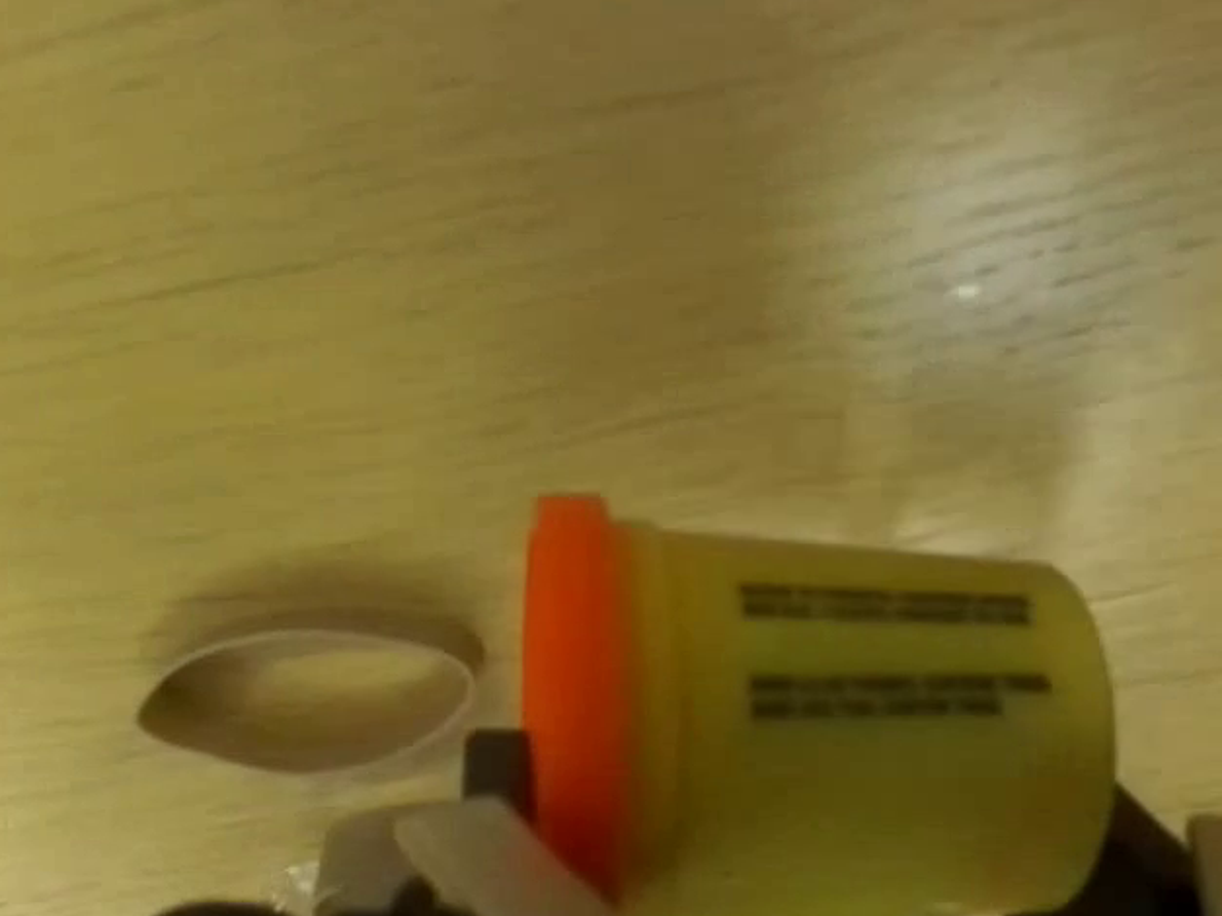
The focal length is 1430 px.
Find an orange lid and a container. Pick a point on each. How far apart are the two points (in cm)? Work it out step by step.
Orange lid: pixel (572, 550), depth ≈ 13.7 cm
Container: pixel (813, 710), depth ≈ 13.2 cm
Difference in the image plane ≈ 2.7 cm
Depth difference = 13.7 - 13.2 = 0.5 cm
Straight-line distance = √(difference in the image plane² + depth difference²) = √(2.7² + 0.5²) = 2.7 cm
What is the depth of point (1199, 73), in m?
0.188
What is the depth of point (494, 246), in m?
0.205
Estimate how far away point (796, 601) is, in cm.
13.7
